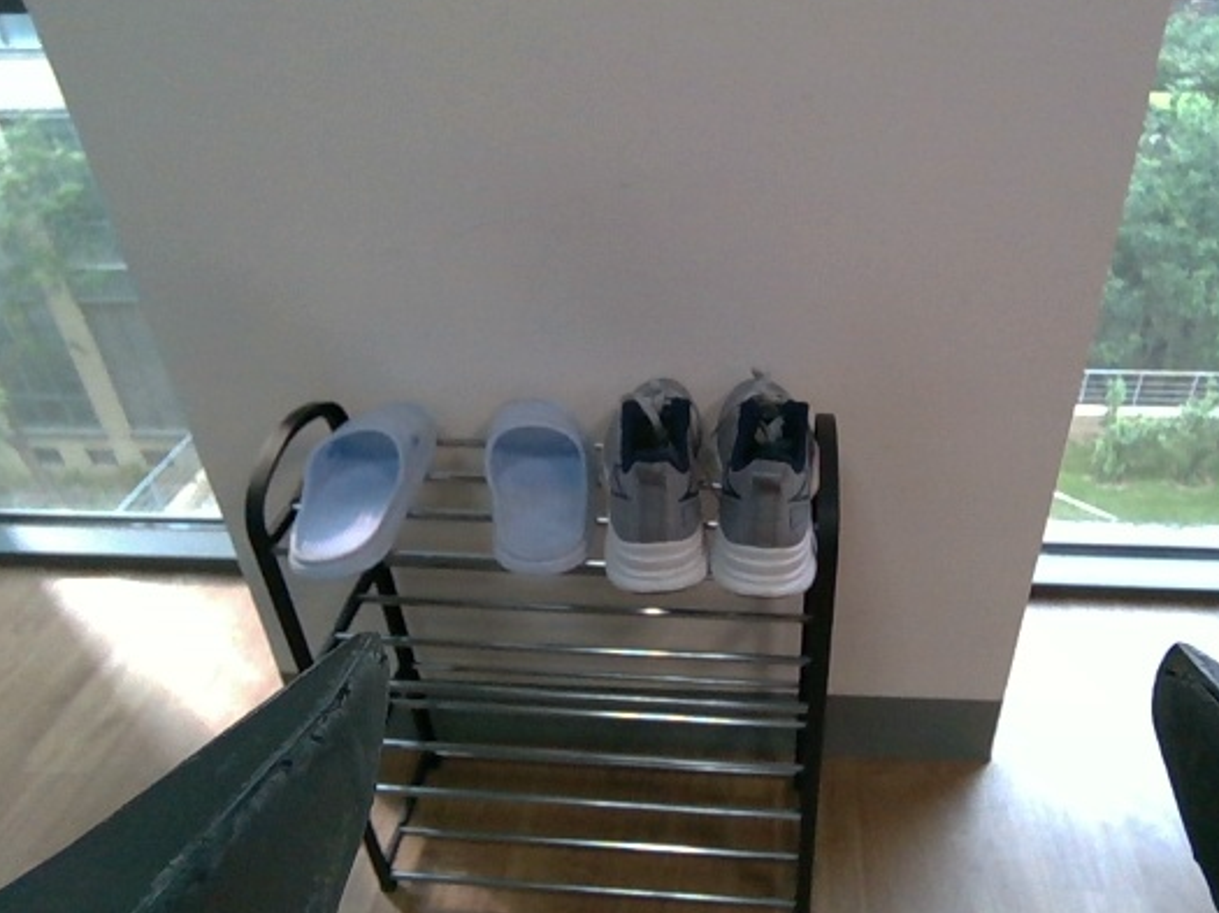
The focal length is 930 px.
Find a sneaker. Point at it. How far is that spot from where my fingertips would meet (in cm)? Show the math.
Where the fingertips would meet: at (769, 667), depth ~ 10.0 cm
Sneaker: at (653, 447), depth ~ 70.5 cm
Ahead = object depth - fingertip depth = 70.5 - 10.0 = 60.5 cm
Right of the fingertips ~ -4.1 cm
Down from the fingertips ~ -3.2 cm
Total distance = sqrt(ahead**2 + right**2 + down**2) = sqrt(60.5**2 + (-4.1)**2 + (-3.2)**2) = 60.7 cm
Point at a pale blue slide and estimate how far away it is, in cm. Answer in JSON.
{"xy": [368, 470], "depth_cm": 74.6}
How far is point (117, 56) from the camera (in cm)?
67.0
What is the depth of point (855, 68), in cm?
63.1
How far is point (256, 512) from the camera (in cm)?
74.3
